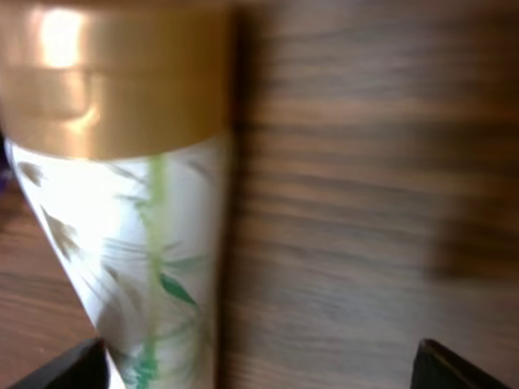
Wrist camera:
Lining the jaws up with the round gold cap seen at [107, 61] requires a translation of 0.029 metres left and 0.064 metres up.
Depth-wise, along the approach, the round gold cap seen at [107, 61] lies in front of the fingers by 0.013 metres.
